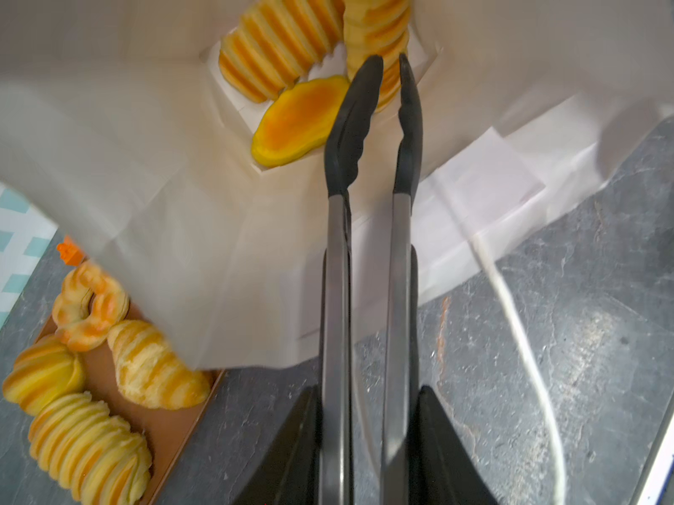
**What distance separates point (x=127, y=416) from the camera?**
35.2 centimeters.

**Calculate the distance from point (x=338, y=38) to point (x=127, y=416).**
44.0 centimeters.

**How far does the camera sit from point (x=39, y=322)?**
44.7 centimeters.

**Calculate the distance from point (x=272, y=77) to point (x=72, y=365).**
39.6 centimeters.

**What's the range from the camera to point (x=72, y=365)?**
38.1 centimeters.

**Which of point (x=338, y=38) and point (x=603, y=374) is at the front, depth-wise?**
Point (x=603, y=374).

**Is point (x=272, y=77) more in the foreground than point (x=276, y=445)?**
No.

